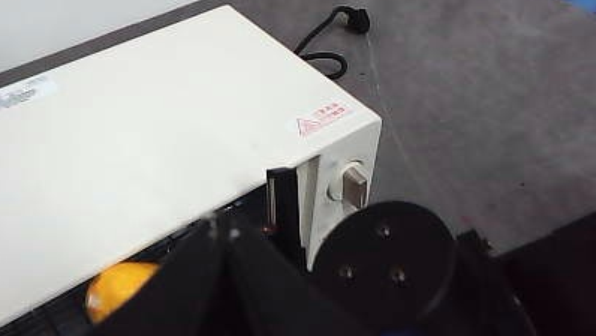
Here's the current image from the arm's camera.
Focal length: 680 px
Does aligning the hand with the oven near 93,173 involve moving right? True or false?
false
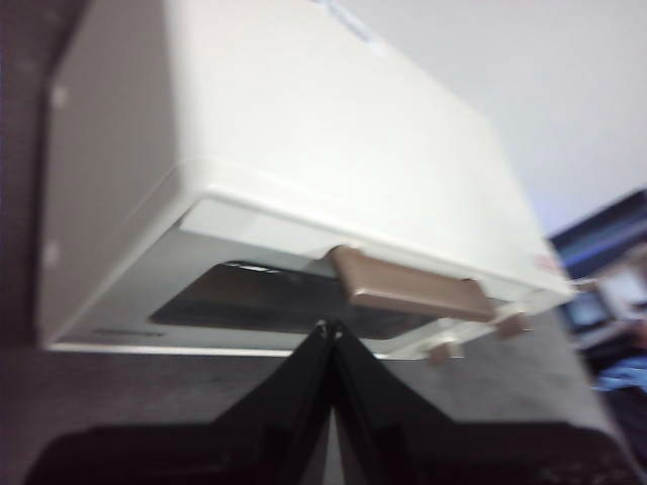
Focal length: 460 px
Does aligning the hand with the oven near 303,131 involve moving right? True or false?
false
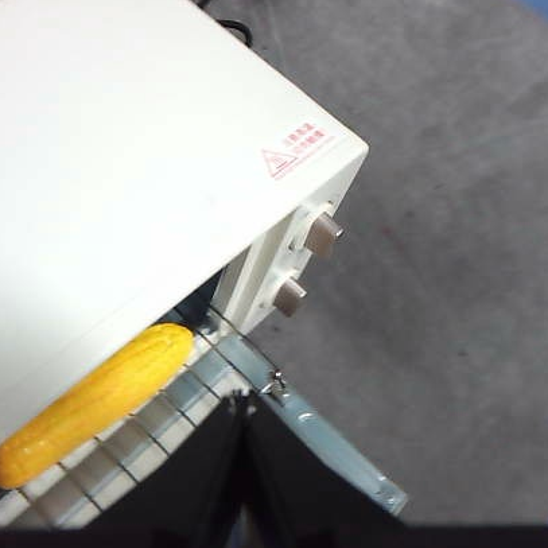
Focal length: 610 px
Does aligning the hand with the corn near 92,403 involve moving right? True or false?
false
